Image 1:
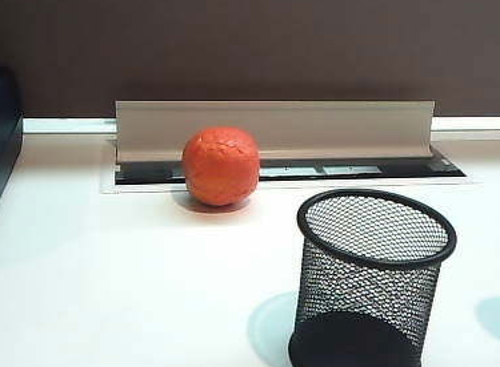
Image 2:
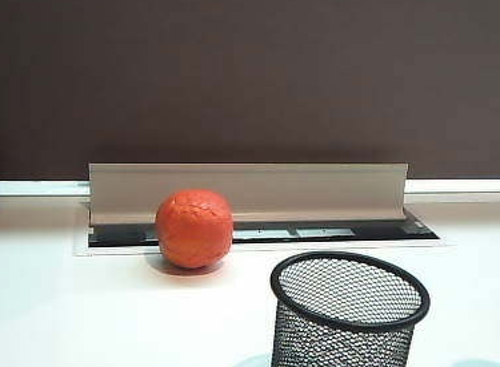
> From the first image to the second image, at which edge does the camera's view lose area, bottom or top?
Bottom.
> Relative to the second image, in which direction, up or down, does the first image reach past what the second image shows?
Down.
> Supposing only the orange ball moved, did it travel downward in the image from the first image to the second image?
Yes.
